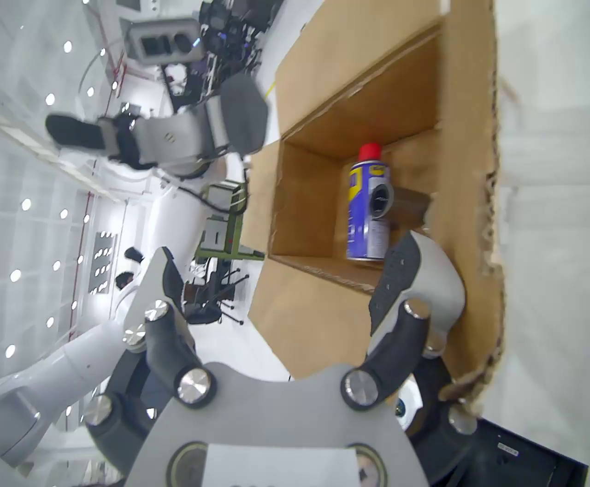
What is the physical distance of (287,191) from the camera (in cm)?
43.3

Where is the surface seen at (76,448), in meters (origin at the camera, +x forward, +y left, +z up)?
(3.011, 3.436, -3.448)

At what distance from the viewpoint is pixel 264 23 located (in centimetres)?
295.5

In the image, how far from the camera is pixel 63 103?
418.2 cm

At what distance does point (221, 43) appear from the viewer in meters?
3.100

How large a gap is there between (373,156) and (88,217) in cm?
742.0

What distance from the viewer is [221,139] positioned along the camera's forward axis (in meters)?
0.180

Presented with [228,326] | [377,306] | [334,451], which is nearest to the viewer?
[334,451]

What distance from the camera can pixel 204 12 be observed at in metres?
2.871

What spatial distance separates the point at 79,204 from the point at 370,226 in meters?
7.559

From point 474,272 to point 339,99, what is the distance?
27.7 cm

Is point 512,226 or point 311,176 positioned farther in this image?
point 311,176

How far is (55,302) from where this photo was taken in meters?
4.678

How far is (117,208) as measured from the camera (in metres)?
5.705

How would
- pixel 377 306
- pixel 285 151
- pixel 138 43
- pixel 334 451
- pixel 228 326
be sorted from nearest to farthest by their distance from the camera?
1. pixel 334 451
2. pixel 377 306
3. pixel 138 43
4. pixel 285 151
5. pixel 228 326

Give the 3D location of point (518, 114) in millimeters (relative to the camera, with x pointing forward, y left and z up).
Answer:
(227, -268, 141)

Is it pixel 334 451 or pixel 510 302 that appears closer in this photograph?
pixel 334 451

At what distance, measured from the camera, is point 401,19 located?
18.1 cm

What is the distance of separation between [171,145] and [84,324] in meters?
7.671

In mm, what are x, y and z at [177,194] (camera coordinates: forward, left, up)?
(315, 162, 59)

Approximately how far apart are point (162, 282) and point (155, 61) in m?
0.217

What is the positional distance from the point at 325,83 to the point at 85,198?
765.7cm

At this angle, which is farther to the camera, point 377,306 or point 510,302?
point 510,302
